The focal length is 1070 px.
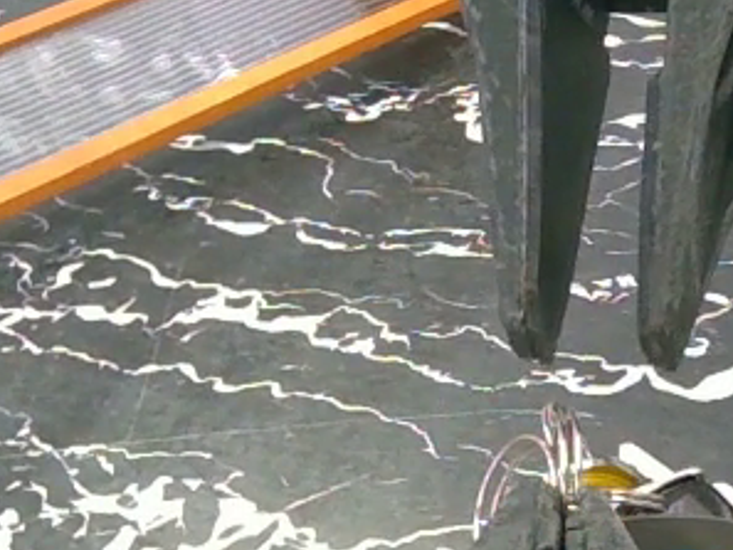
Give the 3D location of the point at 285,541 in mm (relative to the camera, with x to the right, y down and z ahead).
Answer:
(-25, 87, 353)

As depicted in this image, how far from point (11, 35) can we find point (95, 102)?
9.9 centimetres

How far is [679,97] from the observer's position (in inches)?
5.47

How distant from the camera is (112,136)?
54.9cm

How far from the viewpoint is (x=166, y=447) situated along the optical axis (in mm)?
400

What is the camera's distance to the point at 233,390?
41.7 cm

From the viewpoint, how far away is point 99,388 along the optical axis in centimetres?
43.5

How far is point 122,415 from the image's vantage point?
0.420 metres

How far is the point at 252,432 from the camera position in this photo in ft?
1.301

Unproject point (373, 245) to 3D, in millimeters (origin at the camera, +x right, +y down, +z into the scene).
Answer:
(5, -12, 473)

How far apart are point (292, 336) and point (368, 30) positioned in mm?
224

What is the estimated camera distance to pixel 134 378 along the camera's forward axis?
0.435 metres

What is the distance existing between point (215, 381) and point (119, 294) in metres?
0.080

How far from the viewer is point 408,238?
0.472 meters

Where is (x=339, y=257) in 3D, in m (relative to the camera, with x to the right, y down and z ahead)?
(-0.009, -0.007, 0.471)

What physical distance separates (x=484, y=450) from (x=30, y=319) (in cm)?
21.6
